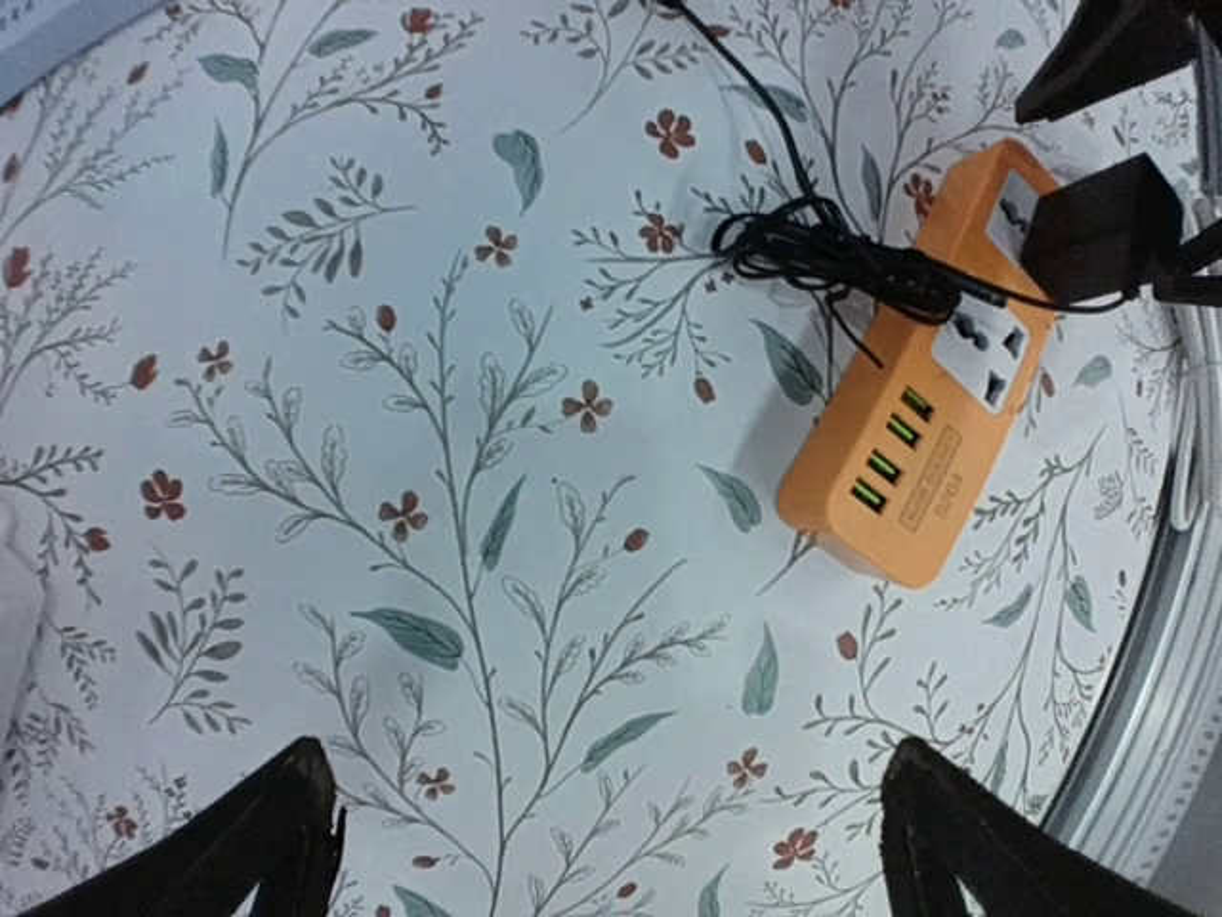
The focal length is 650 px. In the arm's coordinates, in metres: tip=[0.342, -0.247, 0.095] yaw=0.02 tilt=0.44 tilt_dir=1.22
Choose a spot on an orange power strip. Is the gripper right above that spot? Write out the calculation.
Orange power strip: pixel (884, 482)
Spot straight below the gripper: (553, 617)
Error right in the image ≈ 0.091 m
Error up in the image ≈ 0.041 m
Image right, in the arm's axes = (cos(yaw), sin(yaw)) = (cos(0.02), sin(0.02)) = (1.000, 0.020)
Image up, in the arm's axes = (-sin(yaw), cos(yaw)) = (-0.020, 1.000)
Move = error right × image right + error up × image up = 0.091 × (1.000, 0.020) + 0.041 × (-0.020, 1.000) = (0.090, 0.043) m
Target = tip + move = (0.342, -0.247) + (0.090, 0.043) = (0.432, -0.204) m
Length of the move = √(0.090² + 0.043²) = 0.100 m
Lined up (within 0.02 m)? 0.100 ≥ 0.02, so no
